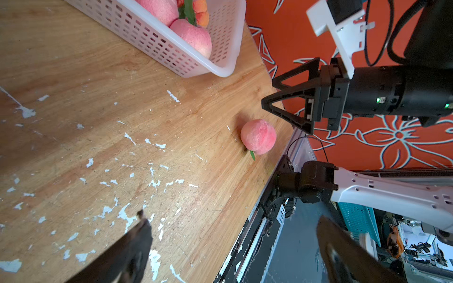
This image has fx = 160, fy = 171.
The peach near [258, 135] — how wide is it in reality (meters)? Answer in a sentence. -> My estimate is 0.079 metres.
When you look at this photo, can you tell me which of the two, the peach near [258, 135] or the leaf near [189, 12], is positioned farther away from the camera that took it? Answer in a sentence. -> It's the peach.
